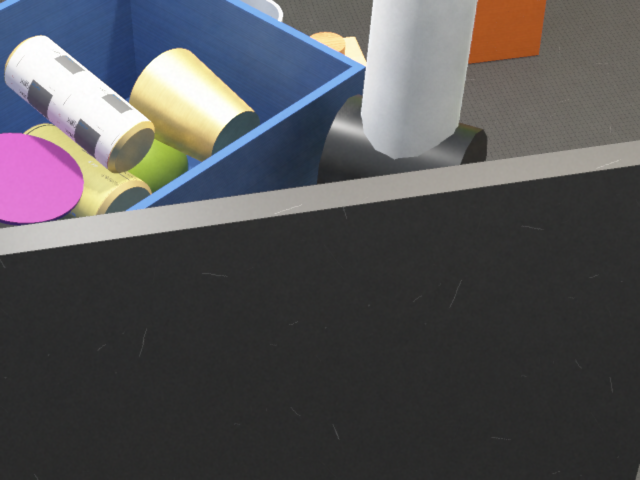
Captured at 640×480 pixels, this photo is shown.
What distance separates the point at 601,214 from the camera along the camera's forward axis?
2.591 feet

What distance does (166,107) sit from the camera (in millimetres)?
1224

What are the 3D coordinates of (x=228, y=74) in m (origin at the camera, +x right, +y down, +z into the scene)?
(-0.085, -0.154, 1.340)

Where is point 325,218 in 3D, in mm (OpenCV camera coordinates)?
(3, -11, 744)

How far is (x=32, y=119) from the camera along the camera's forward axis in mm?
1365

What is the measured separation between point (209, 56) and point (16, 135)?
22.5 centimetres

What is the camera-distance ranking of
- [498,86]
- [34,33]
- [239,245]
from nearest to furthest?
[239,245] < [34,33] < [498,86]

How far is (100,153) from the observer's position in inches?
46.11

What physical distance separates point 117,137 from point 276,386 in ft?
1.324

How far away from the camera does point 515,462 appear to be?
0.921 metres

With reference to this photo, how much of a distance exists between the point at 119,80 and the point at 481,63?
1.508m

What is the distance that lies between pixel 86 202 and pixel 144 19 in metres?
0.277

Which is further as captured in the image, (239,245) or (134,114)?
(134,114)

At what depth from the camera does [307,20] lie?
294.3 centimetres

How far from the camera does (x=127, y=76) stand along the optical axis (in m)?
1.440

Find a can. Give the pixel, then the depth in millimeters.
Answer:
[79, 104], 1175 millimeters

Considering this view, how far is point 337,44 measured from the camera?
4.848 feet

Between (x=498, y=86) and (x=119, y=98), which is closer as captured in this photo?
(x=119, y=98)
